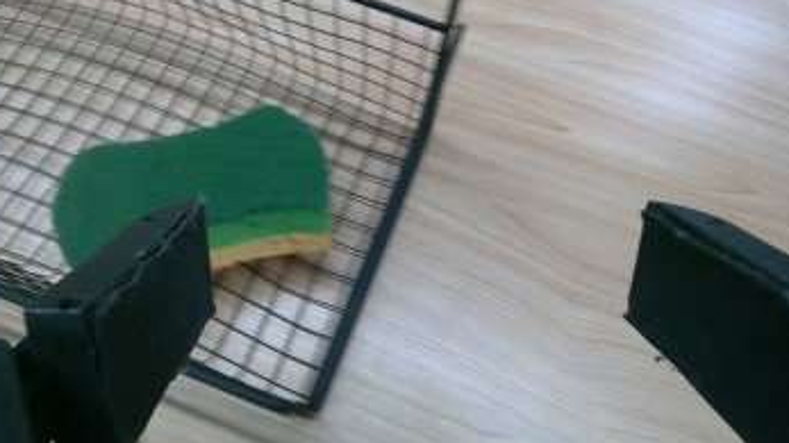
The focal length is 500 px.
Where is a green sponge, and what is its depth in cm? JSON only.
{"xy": [203, 185], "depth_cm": 18.3}
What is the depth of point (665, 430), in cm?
19.8
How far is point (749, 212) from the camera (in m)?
0.244
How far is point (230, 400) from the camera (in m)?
0.193
